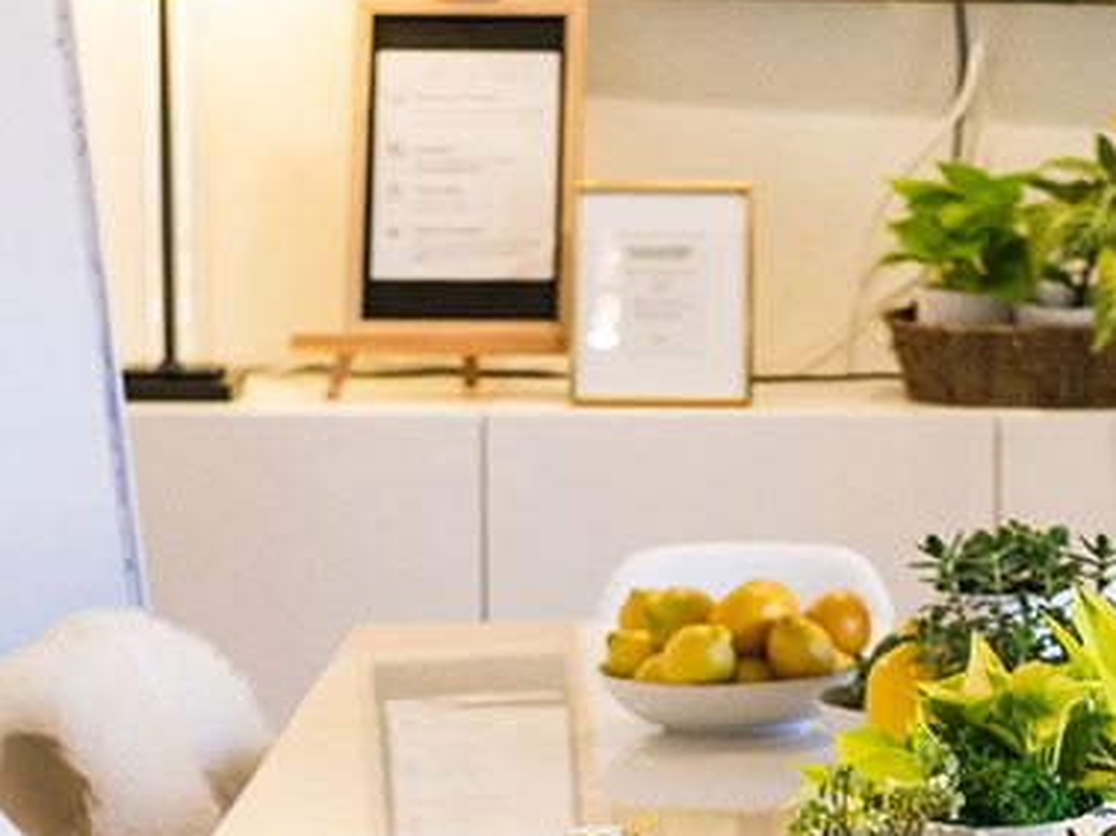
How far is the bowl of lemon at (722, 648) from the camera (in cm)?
382.6
